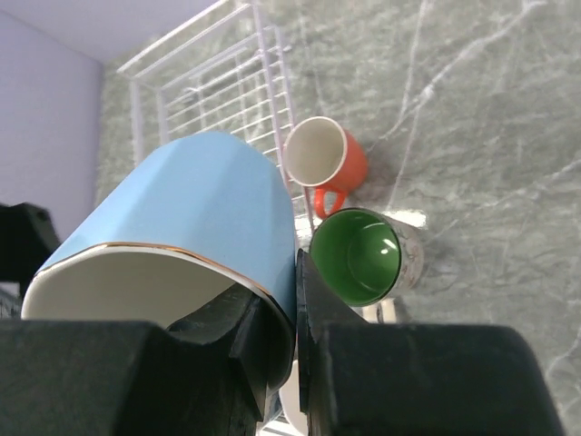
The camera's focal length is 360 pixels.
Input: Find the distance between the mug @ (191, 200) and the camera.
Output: Roughly 11.3 cm
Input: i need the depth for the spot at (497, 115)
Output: Roughly 41.0 cm
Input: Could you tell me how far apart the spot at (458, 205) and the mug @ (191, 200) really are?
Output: Roughly 38.2 cm
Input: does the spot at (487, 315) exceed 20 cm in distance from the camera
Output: Yes
